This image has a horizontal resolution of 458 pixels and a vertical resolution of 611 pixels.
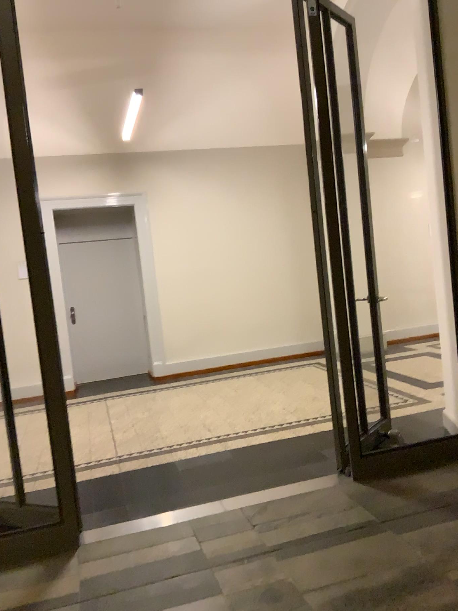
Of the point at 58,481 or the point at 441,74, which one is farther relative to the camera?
the point at 441,74

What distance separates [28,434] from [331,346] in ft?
8.69

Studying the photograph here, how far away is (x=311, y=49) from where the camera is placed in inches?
124

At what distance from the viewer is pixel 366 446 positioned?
3.46 metres

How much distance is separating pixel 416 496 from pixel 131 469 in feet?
6.40

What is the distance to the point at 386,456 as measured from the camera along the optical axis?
3392 mm

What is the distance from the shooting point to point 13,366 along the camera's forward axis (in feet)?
10.5

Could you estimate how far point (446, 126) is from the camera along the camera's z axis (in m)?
3.44

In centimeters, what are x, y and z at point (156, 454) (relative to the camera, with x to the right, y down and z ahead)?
(-57, 115, 416)

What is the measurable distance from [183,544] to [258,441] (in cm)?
152

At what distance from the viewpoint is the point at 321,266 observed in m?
3.33

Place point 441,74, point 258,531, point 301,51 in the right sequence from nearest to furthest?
point 258,531 < point 301,51 < point 441,74

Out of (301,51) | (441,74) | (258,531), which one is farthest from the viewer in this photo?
(441,74)

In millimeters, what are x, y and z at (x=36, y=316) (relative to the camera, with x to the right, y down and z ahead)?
(-1012, 59, 2800)

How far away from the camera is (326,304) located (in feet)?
11.0

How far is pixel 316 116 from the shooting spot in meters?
3.18

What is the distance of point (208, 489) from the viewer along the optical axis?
3414 mm

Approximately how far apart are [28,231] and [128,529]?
5.63 ft

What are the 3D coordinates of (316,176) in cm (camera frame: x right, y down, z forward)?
(54, -80, 331)

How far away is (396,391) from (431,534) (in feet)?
7.08

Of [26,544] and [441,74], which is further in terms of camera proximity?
[441,74]

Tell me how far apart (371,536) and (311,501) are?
507 mm
